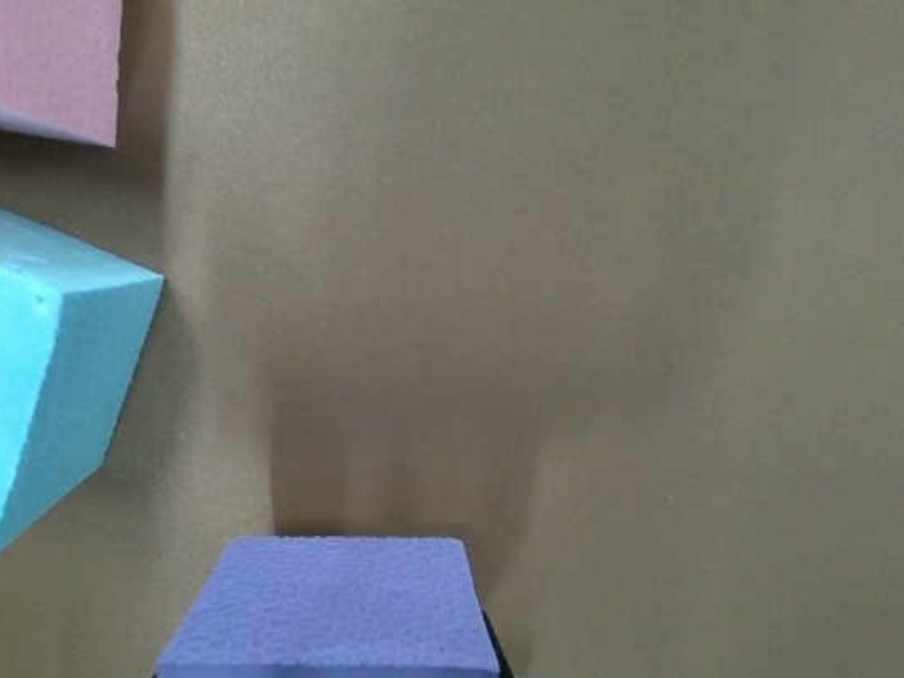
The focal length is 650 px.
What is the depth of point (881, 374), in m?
0.186
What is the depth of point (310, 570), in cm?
14.5
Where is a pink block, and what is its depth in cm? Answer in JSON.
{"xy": [17, 66], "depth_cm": 12.4}
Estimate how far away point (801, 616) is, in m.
0.207
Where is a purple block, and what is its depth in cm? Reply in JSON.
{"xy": [330, 668], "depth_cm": 10.9}
